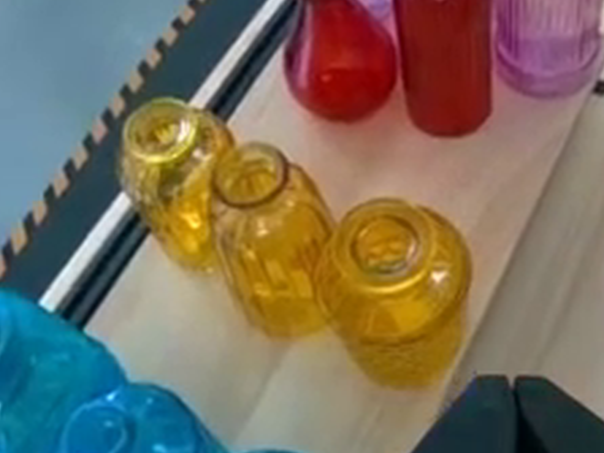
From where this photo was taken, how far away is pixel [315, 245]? 16.4 in
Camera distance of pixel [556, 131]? 20.0 in
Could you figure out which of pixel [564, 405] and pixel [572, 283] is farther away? pixel [572, 283]
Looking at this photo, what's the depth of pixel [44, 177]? 68.7 in
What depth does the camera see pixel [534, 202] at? 19.2 in
